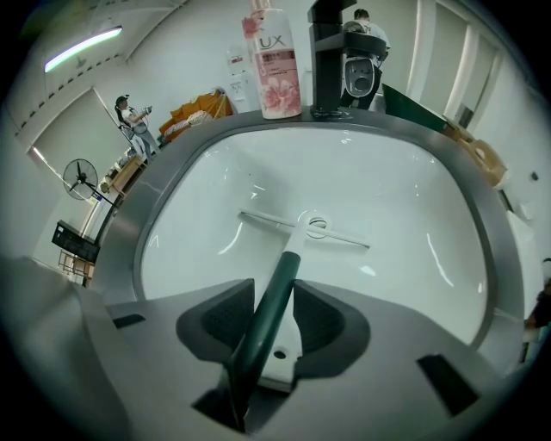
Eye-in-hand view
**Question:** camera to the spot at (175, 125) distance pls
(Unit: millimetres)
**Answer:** 2063 millimetres, roughly.

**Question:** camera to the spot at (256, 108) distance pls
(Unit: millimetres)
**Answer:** 1923 millimetres, roughly.

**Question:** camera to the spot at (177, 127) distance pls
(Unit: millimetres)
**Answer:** 1976 millimetres, roughly.

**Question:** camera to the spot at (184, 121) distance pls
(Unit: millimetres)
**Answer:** 2000 millimetres, roughly.

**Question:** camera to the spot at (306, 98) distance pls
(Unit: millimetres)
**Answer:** 1777 millimetres, roughly.

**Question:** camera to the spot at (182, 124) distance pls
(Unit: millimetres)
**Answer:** 1947 millimetres, roughly.

